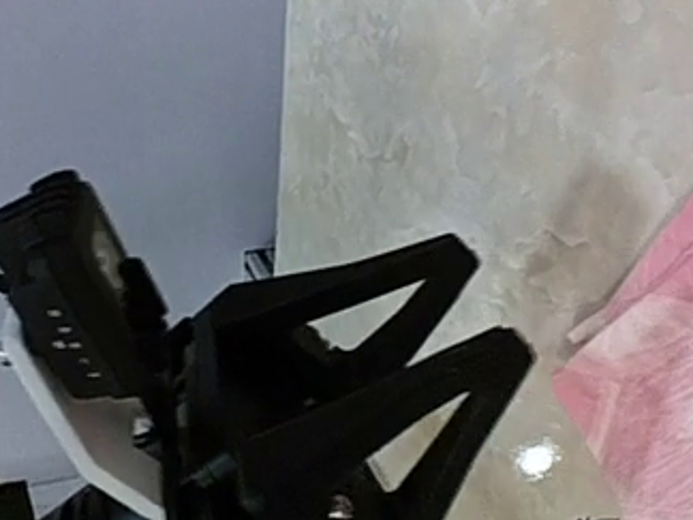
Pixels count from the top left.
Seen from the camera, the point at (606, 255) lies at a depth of 0.27 metres.
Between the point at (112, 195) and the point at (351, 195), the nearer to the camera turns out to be the point at (351, 195).
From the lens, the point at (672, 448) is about 0.25 metres away.
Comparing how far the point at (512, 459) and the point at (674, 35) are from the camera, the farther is the point at (512, 459).
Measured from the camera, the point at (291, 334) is 0.23 metres away.
